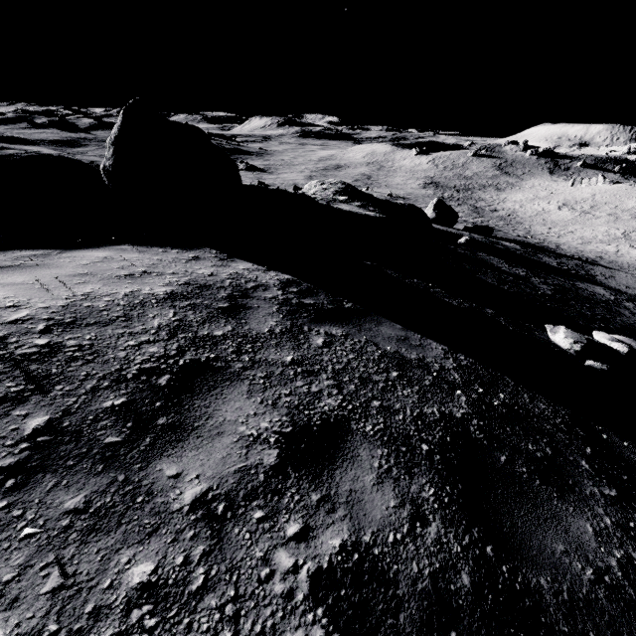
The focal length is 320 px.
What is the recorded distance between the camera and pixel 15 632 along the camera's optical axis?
1057 millimetres

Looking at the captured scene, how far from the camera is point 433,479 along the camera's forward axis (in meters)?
2.14

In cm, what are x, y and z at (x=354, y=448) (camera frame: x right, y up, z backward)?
(25, -90, -220)

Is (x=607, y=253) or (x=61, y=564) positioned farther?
(x=607, y=253)

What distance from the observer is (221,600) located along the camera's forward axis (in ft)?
4.17

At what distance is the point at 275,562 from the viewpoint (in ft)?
4.73

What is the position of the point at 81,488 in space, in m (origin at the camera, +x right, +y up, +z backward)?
(-1.12, -0.81, -1.51)

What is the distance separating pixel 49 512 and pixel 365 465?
1.64 m

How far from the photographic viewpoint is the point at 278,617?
1.27 metres

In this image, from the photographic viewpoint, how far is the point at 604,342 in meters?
7.61

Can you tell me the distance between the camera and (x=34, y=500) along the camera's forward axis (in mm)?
1416

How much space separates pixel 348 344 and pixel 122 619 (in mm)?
2805

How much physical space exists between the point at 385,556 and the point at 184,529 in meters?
0.99

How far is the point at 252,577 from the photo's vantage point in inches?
53.9

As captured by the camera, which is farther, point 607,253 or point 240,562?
point 607,253

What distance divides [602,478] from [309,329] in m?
3.05

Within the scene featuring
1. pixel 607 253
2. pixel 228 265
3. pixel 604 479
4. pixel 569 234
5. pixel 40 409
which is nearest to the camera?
pixel 40 409

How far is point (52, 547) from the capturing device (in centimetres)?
128

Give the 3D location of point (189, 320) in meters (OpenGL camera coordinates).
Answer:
(-1.29, -0.02, -3.18)

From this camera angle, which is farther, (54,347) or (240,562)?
(54,347)

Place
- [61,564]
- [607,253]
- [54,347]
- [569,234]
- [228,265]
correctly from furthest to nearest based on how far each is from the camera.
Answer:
[569,234] → [607,253] → [228,265] → [54,347] → [61,564]

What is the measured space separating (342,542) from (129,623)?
3.03 feet

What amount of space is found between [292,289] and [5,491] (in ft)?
12.3
